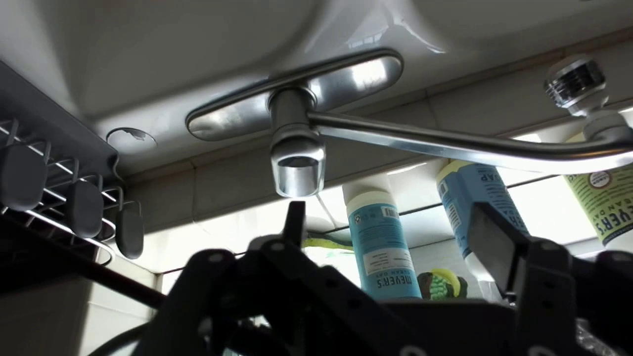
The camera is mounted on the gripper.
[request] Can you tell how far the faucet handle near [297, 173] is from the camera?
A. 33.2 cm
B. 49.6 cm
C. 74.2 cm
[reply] A. 33.2 cm
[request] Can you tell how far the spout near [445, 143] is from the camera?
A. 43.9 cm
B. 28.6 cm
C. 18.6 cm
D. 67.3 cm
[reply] B. 28.6 cm
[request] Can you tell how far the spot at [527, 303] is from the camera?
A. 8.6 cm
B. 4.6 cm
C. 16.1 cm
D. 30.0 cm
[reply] A. 8.6 cm
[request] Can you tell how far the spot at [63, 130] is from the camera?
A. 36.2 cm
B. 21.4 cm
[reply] A. 36.2 cm
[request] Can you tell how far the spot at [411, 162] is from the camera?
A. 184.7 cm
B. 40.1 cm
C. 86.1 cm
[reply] B. 40.1 cm
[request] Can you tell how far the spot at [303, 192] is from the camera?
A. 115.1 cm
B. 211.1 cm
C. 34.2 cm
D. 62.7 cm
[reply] C. 34.2 cm
